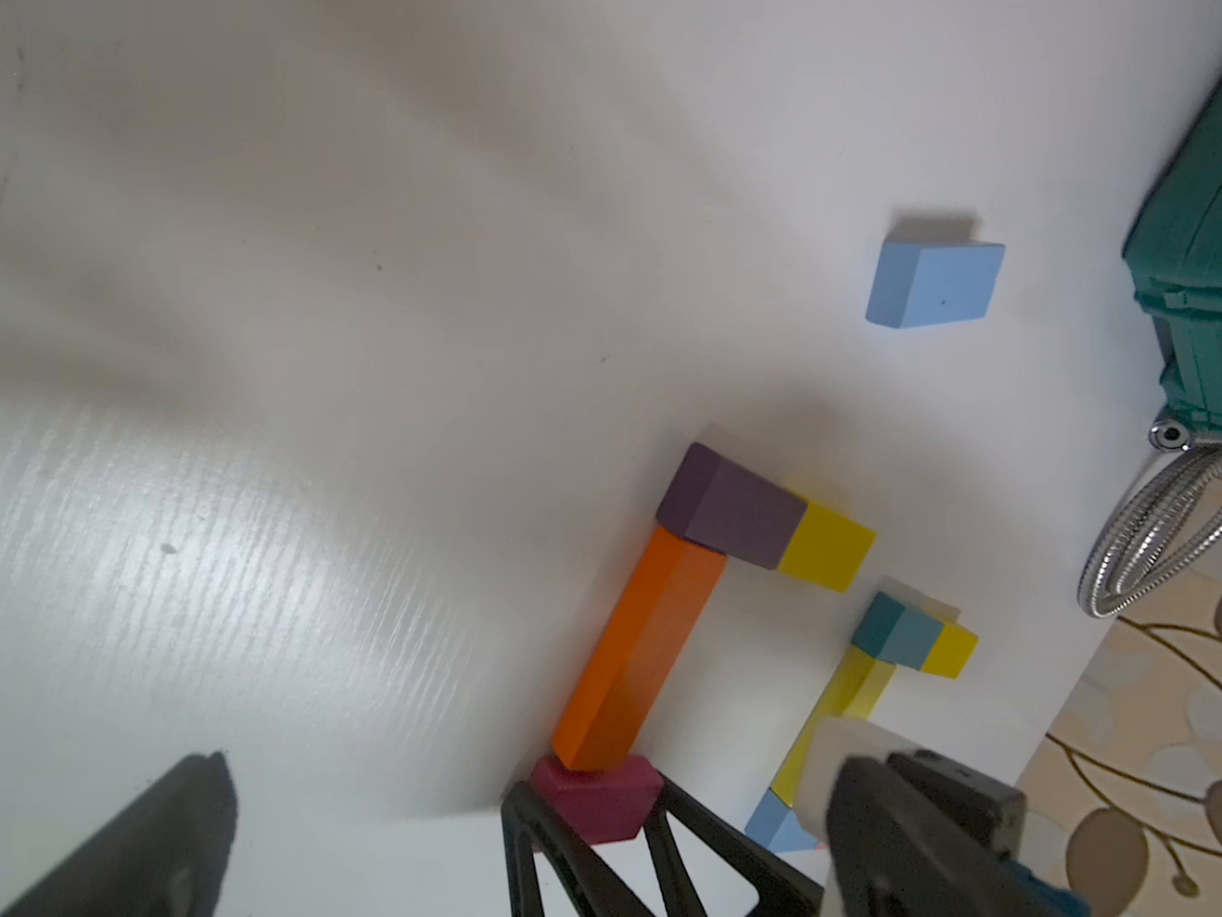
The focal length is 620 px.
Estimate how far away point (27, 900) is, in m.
0.07
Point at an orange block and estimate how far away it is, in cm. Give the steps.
Position in the image: (679, 568)
Endpoints: (577, 770), (692, 543)
Span in pixels = √((692 - 577)² + (770 - 543)²) = 254 px
True span ≈ 8.9 cm
Depth = focal length × true span / span in pixels = 620 × 8.9 / 254 = 21.7 cm
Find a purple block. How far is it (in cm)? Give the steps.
Position in the image: (729, 511)
Endpoints: (712, 549), (751, 472)
Span in pixels = √((751 - 712)² + (549 - 472)²) = 86 px
True span ≈ 2.9 cm
Depth = focal length × true span / span in pixels = 620 × 2.9 / 86 = 20.9 cm
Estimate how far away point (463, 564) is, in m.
0.18
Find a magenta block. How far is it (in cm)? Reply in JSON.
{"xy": [604, 804], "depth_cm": 23.6}
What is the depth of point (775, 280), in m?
0.21
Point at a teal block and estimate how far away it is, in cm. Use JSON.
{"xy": [896, 634], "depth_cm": 32.2}
